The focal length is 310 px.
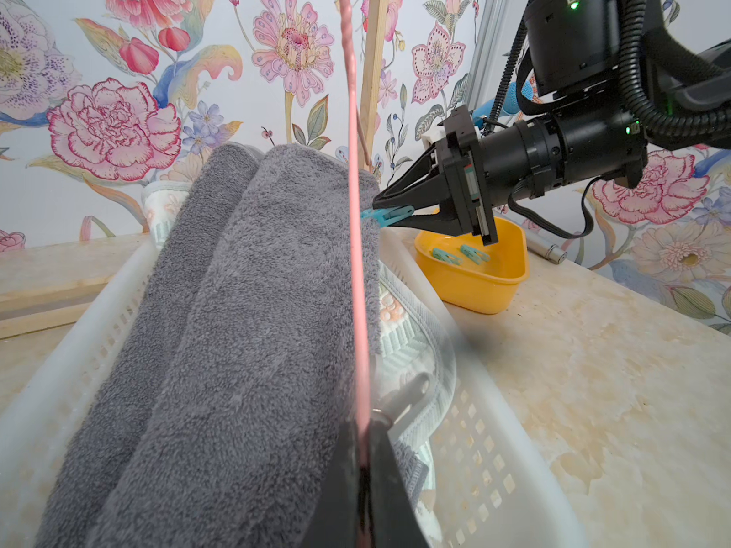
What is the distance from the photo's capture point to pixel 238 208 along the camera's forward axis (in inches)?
9.58

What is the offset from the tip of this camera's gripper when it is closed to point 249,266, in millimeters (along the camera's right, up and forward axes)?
(-74, 53, 100)

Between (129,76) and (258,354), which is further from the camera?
(129,76)

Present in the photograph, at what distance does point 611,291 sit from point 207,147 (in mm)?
744

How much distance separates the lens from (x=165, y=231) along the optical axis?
28.4cm

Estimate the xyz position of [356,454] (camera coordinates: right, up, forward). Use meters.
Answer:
(-0.003, -0.044, 0.081)

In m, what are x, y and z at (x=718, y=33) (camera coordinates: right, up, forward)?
(0.545, 0.348, 0.468)

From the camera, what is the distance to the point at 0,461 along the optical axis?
0.448 ft

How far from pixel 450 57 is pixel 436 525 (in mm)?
833

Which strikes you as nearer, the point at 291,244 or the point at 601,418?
the point at 291,244

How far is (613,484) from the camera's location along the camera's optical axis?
0.886ft

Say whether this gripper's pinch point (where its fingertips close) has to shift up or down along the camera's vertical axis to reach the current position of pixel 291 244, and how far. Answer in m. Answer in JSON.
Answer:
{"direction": "up", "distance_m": 0.069}

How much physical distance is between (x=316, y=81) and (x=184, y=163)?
0.274 m

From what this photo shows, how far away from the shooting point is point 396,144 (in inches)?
29.32

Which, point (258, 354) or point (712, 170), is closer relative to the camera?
point (258, 354)

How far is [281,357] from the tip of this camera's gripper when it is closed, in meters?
0.078

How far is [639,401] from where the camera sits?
349mm

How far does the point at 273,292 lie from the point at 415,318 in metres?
0.119

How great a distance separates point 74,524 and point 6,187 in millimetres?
477

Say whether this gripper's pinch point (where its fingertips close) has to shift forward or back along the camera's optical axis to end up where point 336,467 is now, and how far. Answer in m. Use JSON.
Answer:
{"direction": "back", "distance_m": 0.020}

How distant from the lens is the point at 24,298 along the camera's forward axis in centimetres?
31.1

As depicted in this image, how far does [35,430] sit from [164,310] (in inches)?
3.33

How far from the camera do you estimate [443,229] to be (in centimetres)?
27.4

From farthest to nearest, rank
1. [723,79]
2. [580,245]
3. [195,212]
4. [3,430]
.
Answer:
[580,245] > [195,212] > [723,79] > [3,430]

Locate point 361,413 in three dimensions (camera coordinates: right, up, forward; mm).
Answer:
(-1, -38, 91)

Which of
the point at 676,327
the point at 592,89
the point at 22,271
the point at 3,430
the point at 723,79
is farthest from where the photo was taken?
the point at 676,327

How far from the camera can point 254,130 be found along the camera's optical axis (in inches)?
21.44
